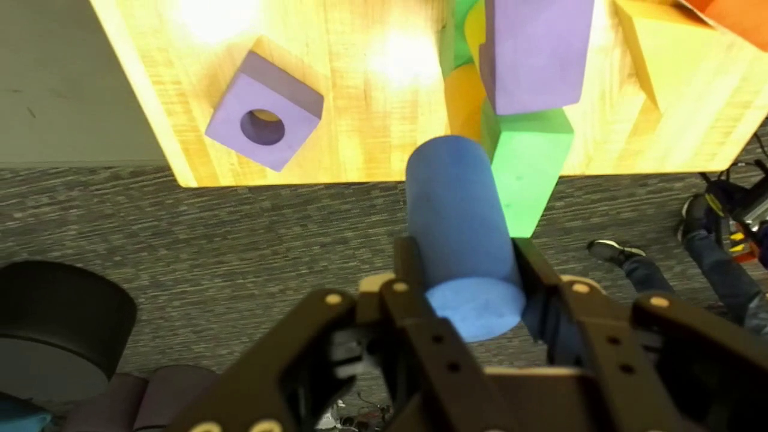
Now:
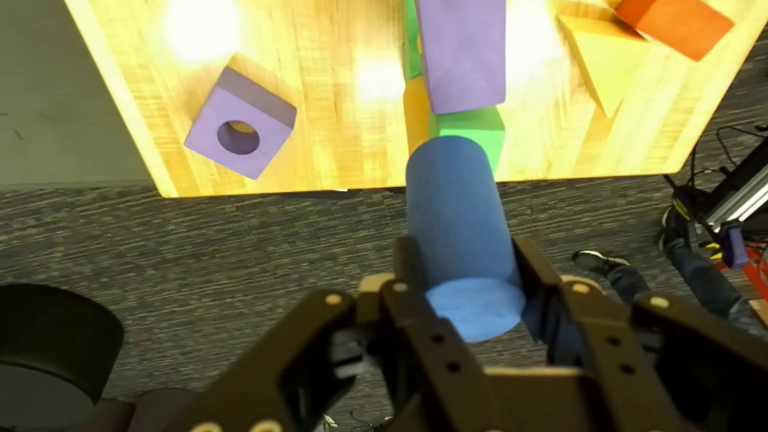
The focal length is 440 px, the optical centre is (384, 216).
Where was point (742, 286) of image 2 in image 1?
[761, 279]
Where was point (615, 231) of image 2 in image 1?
[633, 220]
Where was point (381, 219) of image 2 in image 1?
[394, 204]
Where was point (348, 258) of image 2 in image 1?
[360, 242]
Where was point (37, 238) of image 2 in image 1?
[51, 216]
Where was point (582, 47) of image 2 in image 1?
[641, 35]
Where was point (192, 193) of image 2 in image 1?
[212, 183]
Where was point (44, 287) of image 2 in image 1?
[59, 264]
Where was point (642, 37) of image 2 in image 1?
[707, 24]
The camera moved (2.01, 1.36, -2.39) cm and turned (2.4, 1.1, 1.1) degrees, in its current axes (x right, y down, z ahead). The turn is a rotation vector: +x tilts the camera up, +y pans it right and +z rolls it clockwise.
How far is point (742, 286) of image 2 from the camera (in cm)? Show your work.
In image 1: (761, 279)
Lens distortion: small
Without the rotation = (761, 279) rotated by (-2.4, -1.1, -1.1) degrees = (750, 290)
Parallax in x = 750 − 742 = 8 px, too small to triangulate
Depth ≈ 237.7 cm
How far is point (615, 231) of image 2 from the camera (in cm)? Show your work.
In image 1: (633, 220)
Lens distortion: small
Without the rotation = (633, 220) rotated by (-2.4, -1.1, -1.1) degrees = (622, 234)
Parallax in x = 622 − 615 = 7 px, too small to triangulate
Depth ≈ 222.9 cm
